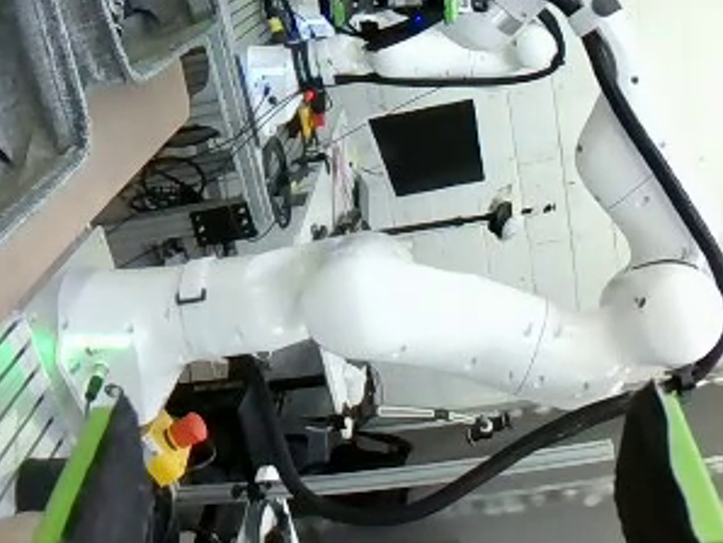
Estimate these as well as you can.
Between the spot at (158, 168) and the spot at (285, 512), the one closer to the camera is the spot at (285, 512).
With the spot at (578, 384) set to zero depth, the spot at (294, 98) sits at 3.6 ft.
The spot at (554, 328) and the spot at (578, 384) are 0.2 ft apart.
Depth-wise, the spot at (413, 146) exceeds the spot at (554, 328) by 6.6 ft.
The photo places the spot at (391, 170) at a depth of 9.7 ft.
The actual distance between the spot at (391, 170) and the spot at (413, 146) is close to 0.4 ft.
